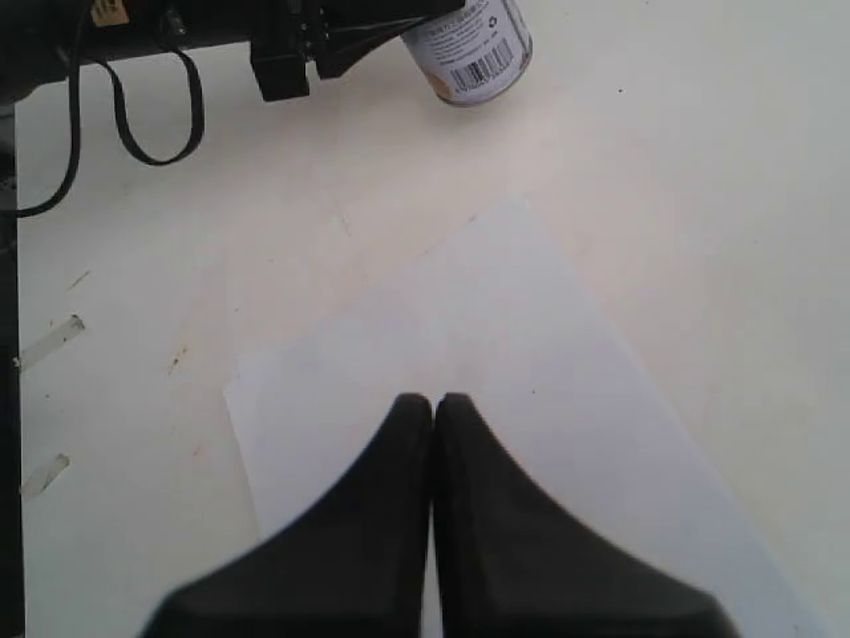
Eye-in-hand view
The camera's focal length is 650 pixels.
Along the approach direction, how far must the gripper still advance to reach the paper at pixel (531,334)? Answer in a sentence. -> Ignoring sideways offset, the paper at pixel (531,334) is ahead of the fingertips along the approach axis by 9.1 in.
My fingers vs the paper at pixel (531,334): how far apart, left to right? Answer in a sentence. -> Lining my fingers up with the paper at pixel (531,334) takes a sideways move of 2.4 in right.
